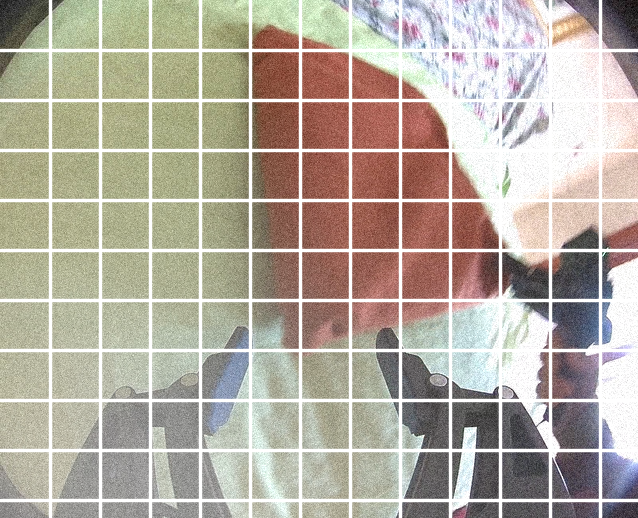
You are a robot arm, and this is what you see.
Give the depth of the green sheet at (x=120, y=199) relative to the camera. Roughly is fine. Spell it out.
ten centimetres
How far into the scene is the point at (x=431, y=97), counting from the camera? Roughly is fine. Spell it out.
thirty-two centimetres
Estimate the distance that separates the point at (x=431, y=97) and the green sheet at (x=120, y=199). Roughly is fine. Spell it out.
forty-seven centimetres
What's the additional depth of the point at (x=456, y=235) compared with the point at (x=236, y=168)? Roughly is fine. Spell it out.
five centimetres
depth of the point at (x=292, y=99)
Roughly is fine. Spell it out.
fifteen centimetres
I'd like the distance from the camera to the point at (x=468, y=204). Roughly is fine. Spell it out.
twenty-one centimetres
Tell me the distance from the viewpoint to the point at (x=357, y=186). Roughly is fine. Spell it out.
fifteen centimetres
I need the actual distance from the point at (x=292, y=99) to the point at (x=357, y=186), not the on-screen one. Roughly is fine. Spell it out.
eight centimetres
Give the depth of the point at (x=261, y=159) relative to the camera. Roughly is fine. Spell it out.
fifteen centimetres
